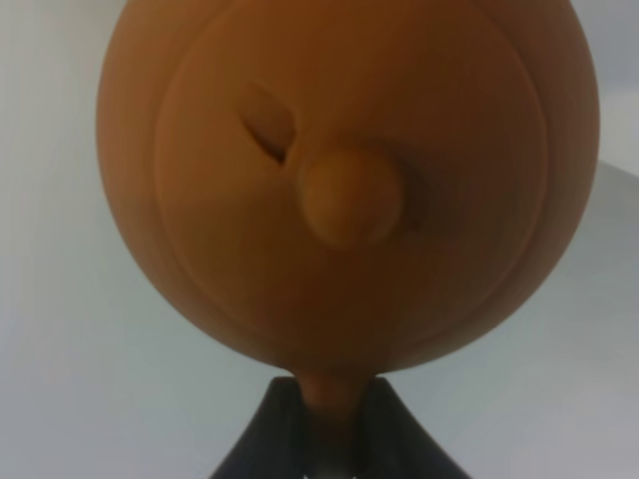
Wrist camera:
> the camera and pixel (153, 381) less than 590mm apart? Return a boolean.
true
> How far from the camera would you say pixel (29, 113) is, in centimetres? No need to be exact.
21
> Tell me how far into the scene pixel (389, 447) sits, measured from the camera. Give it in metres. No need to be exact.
0.09
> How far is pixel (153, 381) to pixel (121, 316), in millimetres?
36
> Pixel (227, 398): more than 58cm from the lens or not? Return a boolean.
false
